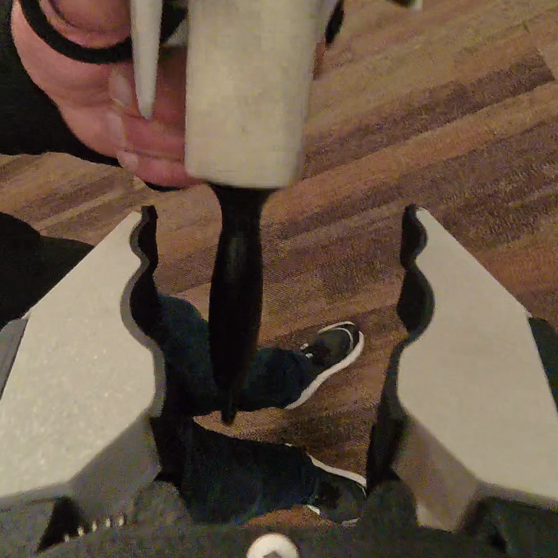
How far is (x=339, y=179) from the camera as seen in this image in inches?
58.25

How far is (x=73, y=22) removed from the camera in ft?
0.40

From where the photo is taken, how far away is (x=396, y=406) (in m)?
0.07

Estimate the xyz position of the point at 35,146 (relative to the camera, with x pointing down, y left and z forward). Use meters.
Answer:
(-0.080, 0.145, 0.265)

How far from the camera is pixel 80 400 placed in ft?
0.24

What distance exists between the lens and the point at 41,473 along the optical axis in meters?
0.06

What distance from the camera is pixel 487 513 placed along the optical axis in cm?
6.3

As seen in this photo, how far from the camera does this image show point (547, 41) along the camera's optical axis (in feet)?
4.33

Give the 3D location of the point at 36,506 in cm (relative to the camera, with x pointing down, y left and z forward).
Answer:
(2.9, 3.1, 6.0)

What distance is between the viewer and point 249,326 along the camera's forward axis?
5.05 inches

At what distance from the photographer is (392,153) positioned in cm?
142.9
